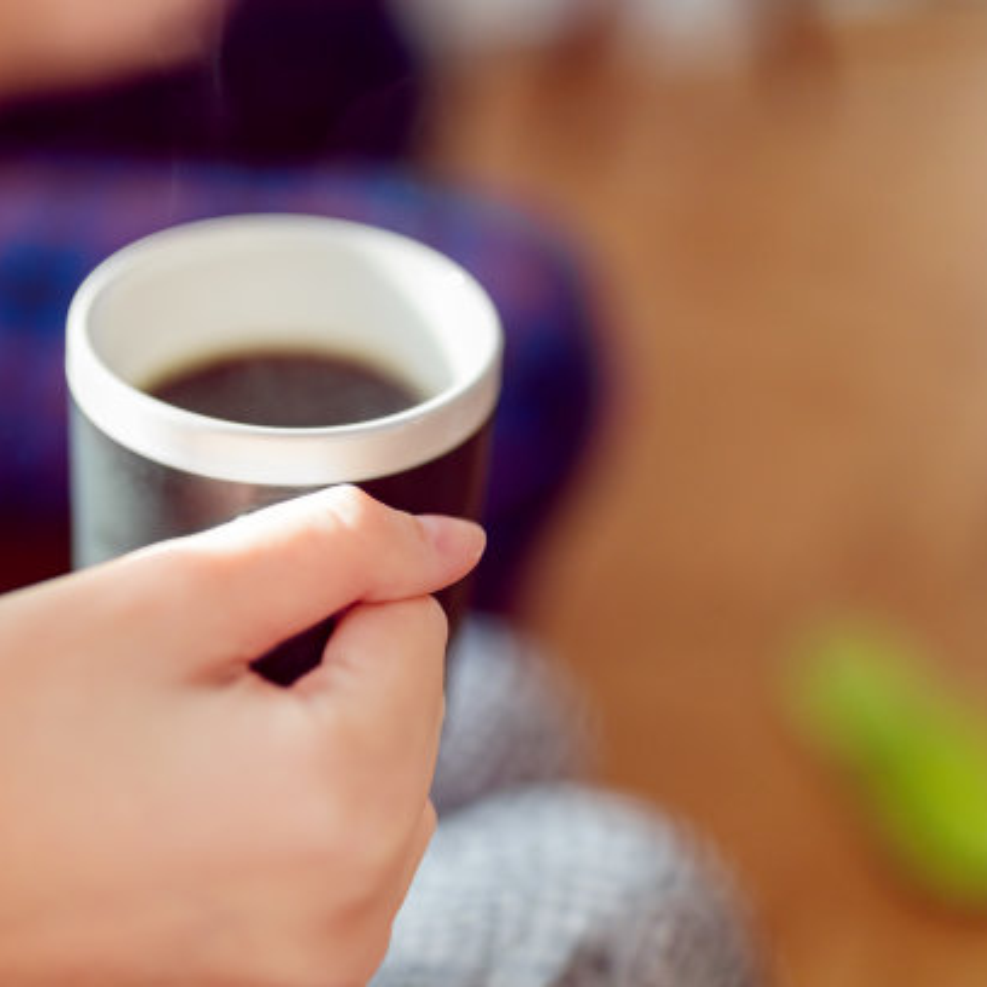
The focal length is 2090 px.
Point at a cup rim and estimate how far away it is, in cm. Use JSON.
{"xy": [269, 441], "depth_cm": 38.8}
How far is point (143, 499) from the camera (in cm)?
40.6
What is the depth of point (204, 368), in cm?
46.3
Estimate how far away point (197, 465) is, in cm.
39.3
